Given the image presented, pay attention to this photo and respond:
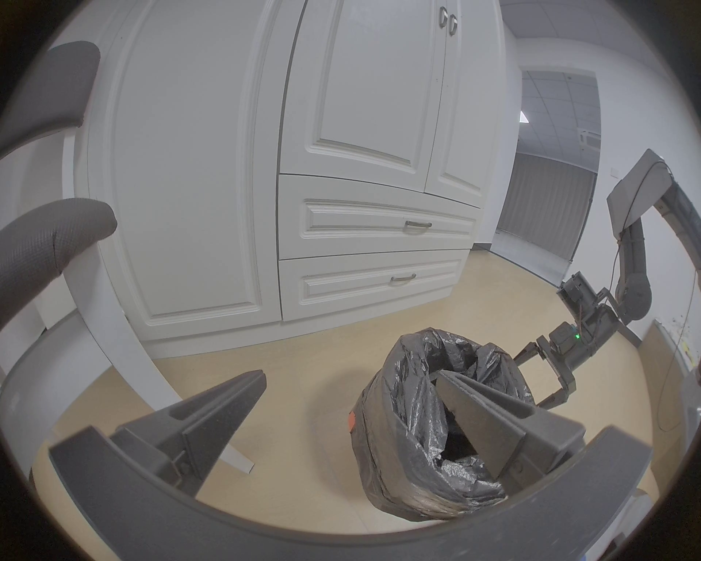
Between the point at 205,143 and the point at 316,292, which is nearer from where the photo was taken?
the point at 205,143

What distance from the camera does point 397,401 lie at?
17.3 cm

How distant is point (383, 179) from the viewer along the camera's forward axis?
0.424m

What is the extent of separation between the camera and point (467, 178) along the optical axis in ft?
1.802

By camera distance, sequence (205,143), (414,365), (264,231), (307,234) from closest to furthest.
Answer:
1. (414,365)
2. (205,143)
3. (264,231)
4. (307,234)

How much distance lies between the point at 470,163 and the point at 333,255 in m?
0.579

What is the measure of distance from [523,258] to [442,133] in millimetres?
2515

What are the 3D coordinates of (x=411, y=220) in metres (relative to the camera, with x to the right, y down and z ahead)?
(0.179, -0.179, 0.523)

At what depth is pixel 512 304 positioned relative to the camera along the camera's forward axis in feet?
2.960

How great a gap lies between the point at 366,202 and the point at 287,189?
18.6 centimetres

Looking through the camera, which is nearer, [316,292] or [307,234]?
[307,234]

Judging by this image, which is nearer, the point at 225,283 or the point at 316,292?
the point at 225,283

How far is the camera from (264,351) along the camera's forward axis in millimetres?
489

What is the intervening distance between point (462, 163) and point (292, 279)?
0.641 metres

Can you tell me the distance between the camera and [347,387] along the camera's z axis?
17.04 inches

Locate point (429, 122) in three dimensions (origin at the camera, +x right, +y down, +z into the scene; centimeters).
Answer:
(21.1, -42.4, 39.0)

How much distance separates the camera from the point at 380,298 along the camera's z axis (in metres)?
0.634

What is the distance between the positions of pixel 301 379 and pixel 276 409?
98 millimetres

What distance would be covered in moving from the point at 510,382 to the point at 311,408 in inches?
15.27

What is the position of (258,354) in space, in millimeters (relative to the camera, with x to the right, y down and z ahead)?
(-255, 204, 475)

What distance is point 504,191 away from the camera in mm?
1634

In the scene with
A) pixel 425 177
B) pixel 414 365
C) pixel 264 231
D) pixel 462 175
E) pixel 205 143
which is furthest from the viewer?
pixel 462 175

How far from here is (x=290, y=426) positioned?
1.073ft
